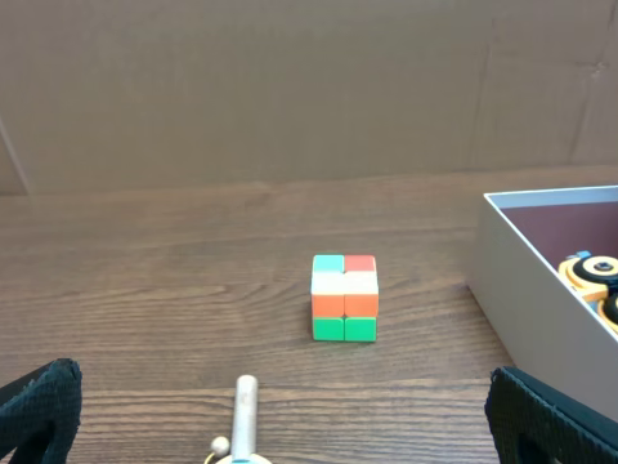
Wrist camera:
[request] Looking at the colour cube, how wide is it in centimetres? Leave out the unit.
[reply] 4.8
